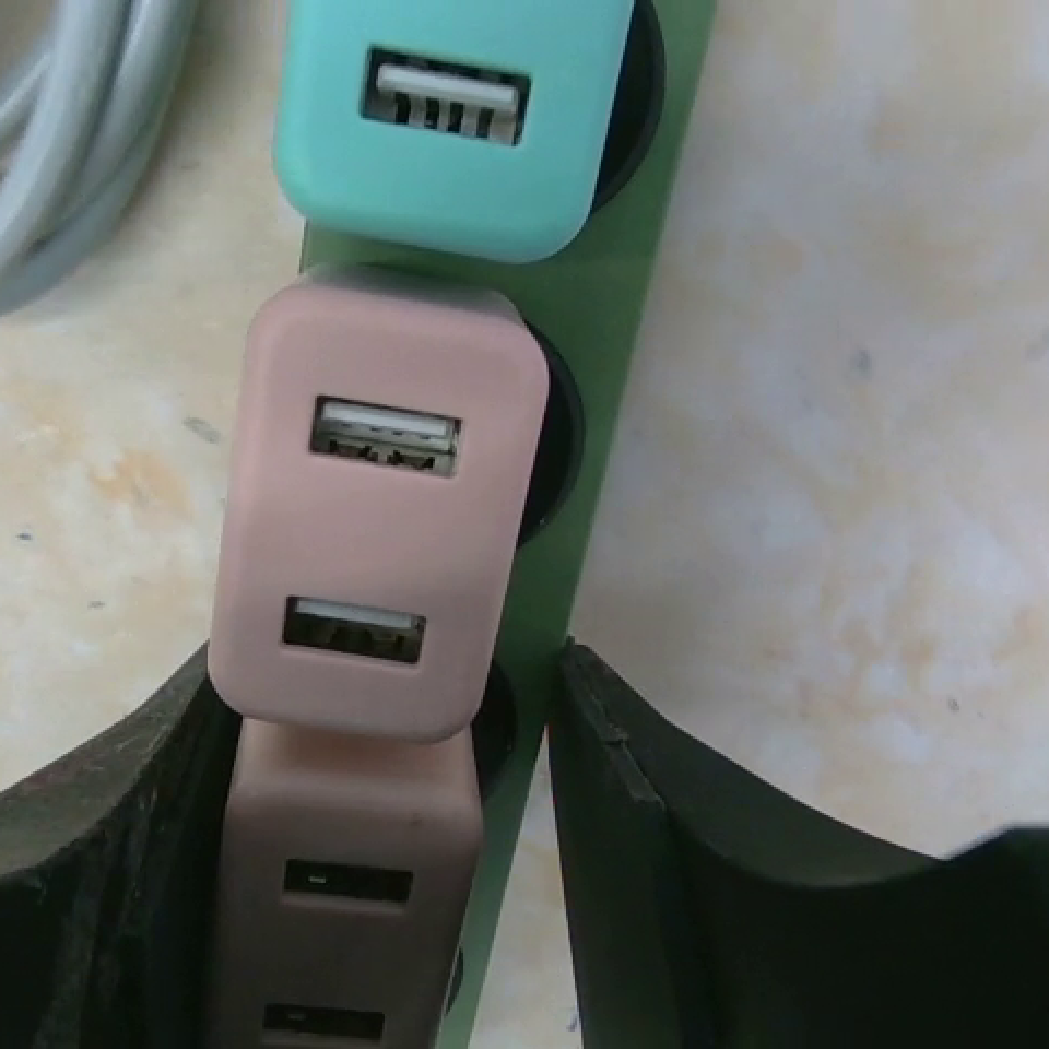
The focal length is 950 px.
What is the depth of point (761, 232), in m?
0.148
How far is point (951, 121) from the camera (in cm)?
14.4
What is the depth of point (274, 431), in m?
0.083
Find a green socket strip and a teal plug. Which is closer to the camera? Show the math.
Green socket strip: pixel (580, 293), depth ≈ 11.4 cm
Teal plug: pixel (444, 92), depth ≈ 7.7 cm
Compare the depths: 7.7 < 11.4
Closer to the camera: teal plug
